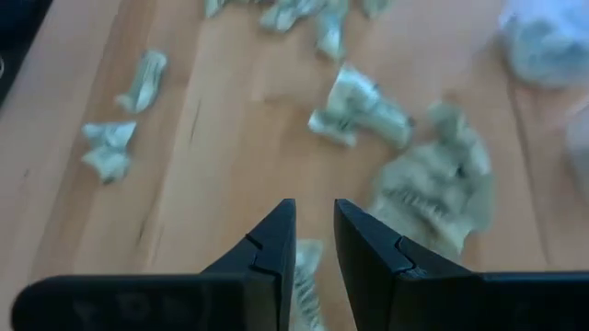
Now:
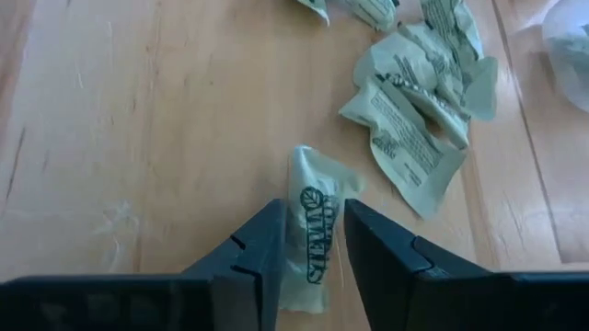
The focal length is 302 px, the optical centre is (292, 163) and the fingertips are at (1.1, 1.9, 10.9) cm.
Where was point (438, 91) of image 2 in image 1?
[440, 201]
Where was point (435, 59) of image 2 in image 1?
[439, 176]
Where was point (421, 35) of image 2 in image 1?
[429, 155]
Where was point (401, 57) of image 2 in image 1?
[408, 176]
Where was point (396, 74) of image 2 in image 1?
[402, 189]
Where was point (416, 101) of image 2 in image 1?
[417, 212]
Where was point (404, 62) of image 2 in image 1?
[410, 179]
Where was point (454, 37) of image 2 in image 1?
[463, 152]
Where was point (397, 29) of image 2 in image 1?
[409, 150]
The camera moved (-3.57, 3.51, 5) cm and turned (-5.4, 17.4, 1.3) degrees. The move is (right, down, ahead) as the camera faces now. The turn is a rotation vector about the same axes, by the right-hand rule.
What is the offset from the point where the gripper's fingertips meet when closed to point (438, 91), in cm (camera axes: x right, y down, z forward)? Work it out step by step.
Same point in image 1: (440, 201)
Lens distortion: small
With the camera's turn undone = (440, 201) rotated by (5.4, -17.4, -1.3) degrees = (338, 168)
Parallax in x = 338 - 438 = -100 px
Pixels from centre = 338 - 292 = 46 px
Depth = (focal length * move right - pixels from centre * move ahead) / parallax = (302 * (-3.57) - 46 * 5) / (-100) = (-1078.14 - 230) / (-100) = -1308.14 / (-100) = 13.1 cm
Right of the camera = (x - centre x) * depth / focal length = (438 - 292) * 13.1 / 302 = 6.3 cm
Down from the camera = (y - centre y) * depth / focal length = (91 - 163) * 13.1 / 302 = -3.1 cm
Offset = (right, down, depth) - fingertips = (6.3, -3.1, 13.1) - (1.1, 1.9, 10.9) = (5.2, -5.0, 2.2) cm
Would the fingertips close on that exact spot? no
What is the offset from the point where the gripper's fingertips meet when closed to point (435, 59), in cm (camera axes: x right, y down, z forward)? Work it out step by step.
Same point in image 1: (439, 176)
Lens distortion: small
With the camera's turn undone = (439, 176) rotated by (5.4, -17.4, -1.3) degrees = (337, 145)
Parallax in x = 337 - 435 = -98 px
Pixels from centre = 337 - 292 = 45 px
Depth = (focal length * move right - pixels from centre * move ahead) / parallax = (302 * (-3.57) - 45 * 5) / (-98) = (-1078.14 - 225) / (-98) = -1303.14 / (-98) = 13.3 cm
Right of the camera ~ 6.4 cm
Down from the camera ~ -4.7 cm
Offset = (right, down, depth) - fingertips = (6.4, -4.7, 13.3) - (1.1, 1.9, 10.9) = (5.3, -6.6, 2.4) cm
Would the fingertips close on that exact spot? no
